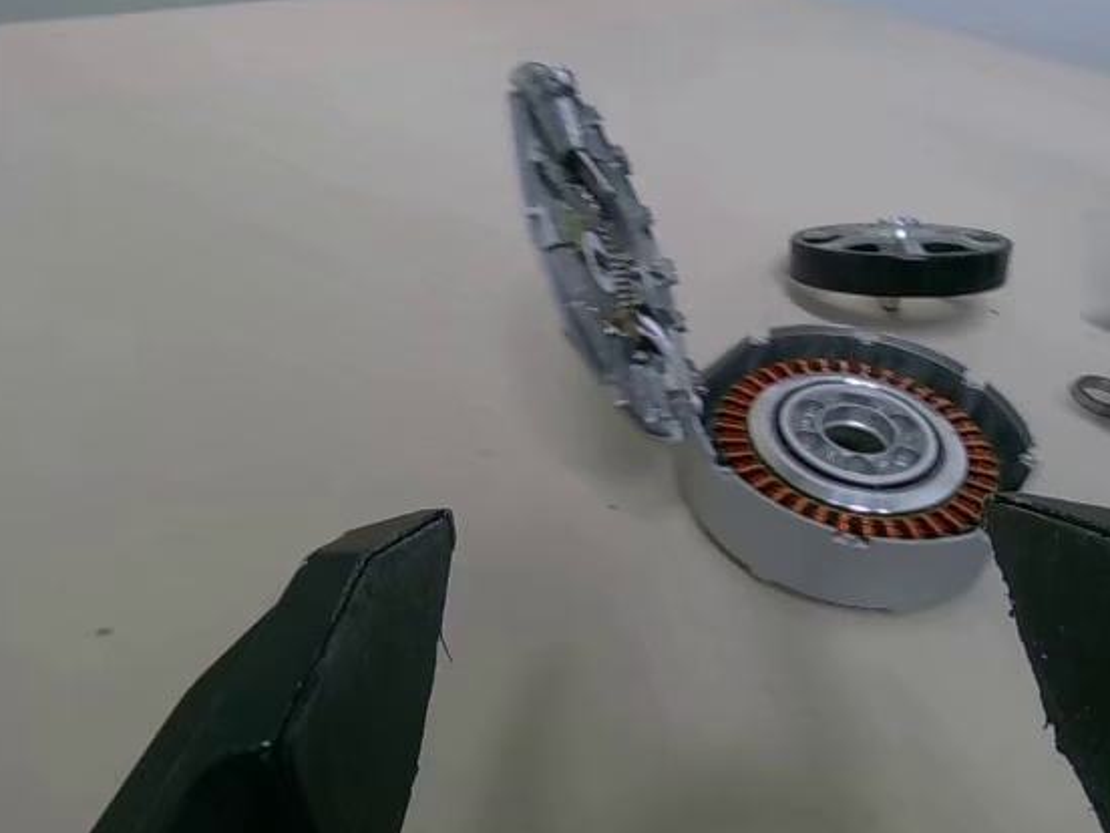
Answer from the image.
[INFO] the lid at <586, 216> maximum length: 7.6 cm
